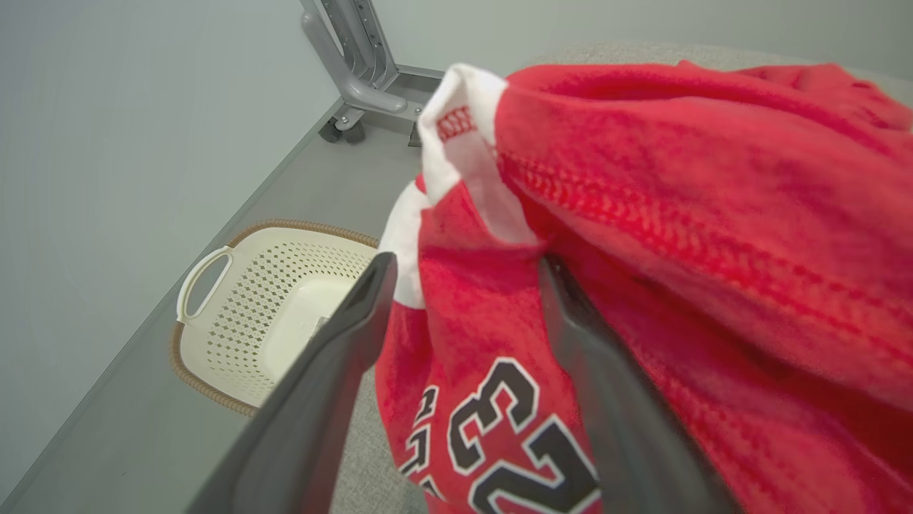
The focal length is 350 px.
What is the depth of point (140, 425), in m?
0.54
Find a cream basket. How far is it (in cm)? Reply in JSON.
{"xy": [242, 306], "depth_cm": 54.5}
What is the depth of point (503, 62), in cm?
65.6
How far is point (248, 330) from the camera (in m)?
0.56
